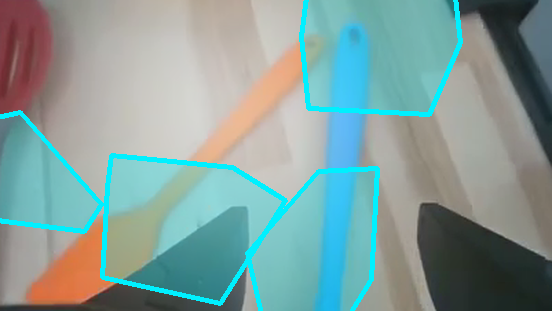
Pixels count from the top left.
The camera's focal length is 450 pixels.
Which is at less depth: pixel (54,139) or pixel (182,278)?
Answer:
pixel (182,278)
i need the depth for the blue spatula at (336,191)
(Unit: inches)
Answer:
8.8
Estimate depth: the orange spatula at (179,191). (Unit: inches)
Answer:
9.3
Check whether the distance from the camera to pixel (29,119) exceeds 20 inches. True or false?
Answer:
false
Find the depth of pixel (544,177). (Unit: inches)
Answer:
9.4
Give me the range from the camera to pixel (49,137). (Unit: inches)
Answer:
10.0
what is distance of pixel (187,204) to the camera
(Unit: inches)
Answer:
9.4
